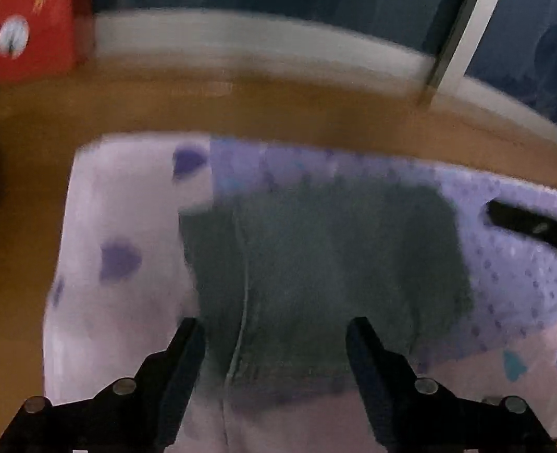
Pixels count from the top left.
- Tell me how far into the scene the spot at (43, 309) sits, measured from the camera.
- approx. 20.3 cm
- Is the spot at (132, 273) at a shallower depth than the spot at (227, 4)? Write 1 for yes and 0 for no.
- 1
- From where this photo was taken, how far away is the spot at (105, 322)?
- approx. 20.1 cm
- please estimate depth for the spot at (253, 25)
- approx. 38.8 cm
